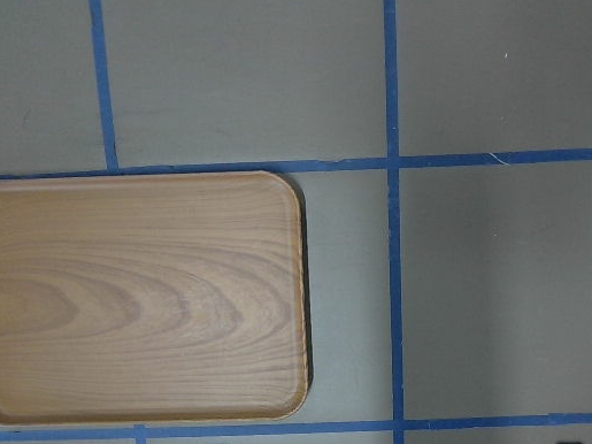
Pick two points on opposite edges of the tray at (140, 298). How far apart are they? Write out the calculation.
Actual size ~ 22.5 cm
Opposite edges: (137, 176), (143, 419)
Apparent size = sqrt((143 - 137)**2 + (419 - 176)**2) = 243 px
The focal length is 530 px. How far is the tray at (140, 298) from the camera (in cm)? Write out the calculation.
Depth = focal length * actual size / apparent size = 530 * 22.5 / 243 = 49.1 cm
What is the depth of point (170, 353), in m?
0.488
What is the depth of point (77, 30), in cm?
44.6
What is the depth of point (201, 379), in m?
0.492
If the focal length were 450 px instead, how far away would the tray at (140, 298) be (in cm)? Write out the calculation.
Depth = focal length * actual size / apparent size = 450 * 22.5 / 243 = 41.7 cm
